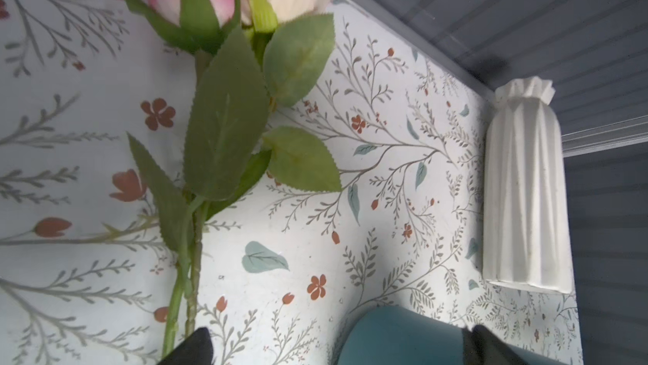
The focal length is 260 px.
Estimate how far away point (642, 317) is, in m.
0.484
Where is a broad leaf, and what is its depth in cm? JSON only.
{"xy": [302, 162], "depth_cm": 15.7}
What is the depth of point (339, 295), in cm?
19.9
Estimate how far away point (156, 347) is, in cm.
13.2
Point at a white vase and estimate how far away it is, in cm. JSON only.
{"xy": [528, 258], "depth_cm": 26.6}
